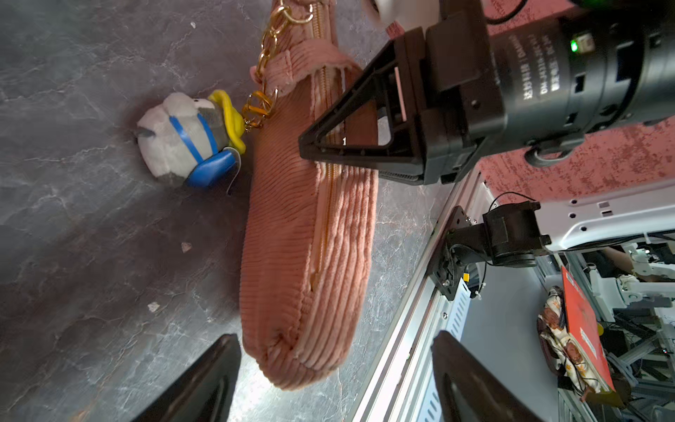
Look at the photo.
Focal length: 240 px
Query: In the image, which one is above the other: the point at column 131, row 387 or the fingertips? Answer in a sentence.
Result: The fingertips appear above the point at column 131, row 387 in the image.
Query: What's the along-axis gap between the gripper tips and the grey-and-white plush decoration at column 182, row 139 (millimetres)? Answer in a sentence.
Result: The forward distance from the fingertips along the approach axis to the grey-and-white plush decoration at column 182, row 139 is 126 mm.
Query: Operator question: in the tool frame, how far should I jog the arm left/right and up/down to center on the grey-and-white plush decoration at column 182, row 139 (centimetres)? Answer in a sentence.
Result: In the gripper's own frame, pointing the fingers straight at the grey-and-white plush decoration at column 182, row 139 calls for a shift of 11.9 cm to the left and 5.0 cm up.
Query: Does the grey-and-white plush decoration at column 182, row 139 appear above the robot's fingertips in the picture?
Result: Yes.
